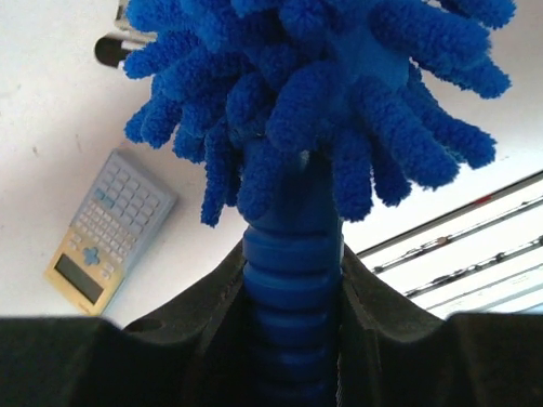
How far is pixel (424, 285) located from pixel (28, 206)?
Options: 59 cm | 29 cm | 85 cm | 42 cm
42 cm
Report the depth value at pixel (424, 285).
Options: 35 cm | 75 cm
35 cm
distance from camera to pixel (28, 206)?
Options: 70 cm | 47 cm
47 cm
